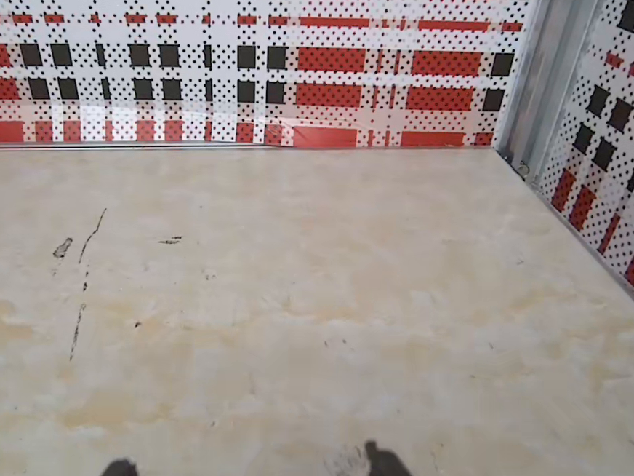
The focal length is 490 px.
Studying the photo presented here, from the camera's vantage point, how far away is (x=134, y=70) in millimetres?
474

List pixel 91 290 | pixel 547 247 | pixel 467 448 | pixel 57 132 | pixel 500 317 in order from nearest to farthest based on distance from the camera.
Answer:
pixel 467 448, pixel 91 290, pixel 500 317, pixel 547 247, pixel 57 132

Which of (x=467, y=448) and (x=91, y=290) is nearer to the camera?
(x=467, y=448)

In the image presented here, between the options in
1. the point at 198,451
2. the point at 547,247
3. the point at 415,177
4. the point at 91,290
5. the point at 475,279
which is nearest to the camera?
the point at 198,451

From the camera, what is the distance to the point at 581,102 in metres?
0.50

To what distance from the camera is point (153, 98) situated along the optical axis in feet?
1.61

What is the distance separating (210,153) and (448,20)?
0.26 meters

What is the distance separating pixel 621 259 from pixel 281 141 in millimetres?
321

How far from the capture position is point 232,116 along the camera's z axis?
50.8cm

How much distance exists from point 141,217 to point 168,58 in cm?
18.7

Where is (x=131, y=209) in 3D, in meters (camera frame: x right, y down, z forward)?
(-0.150, -0.021, 0.377)

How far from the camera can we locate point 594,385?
29.0cm

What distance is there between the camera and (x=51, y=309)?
28.2 centimetres

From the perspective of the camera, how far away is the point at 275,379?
264mm

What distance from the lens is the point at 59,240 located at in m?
0.34

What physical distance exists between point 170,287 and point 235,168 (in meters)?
0.16

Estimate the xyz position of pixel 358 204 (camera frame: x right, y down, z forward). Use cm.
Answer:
(3.2, -2.7, 41.4)

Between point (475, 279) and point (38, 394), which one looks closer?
point (38, 394)

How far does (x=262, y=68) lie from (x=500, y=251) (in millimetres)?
275

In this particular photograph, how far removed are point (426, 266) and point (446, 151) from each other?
0.614ft

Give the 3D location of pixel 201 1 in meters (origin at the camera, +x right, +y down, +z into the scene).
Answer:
(-0.112, -0.212, 0.448)

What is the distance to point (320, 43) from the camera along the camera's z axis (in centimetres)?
48.4

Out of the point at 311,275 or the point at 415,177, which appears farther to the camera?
the point at 415,177
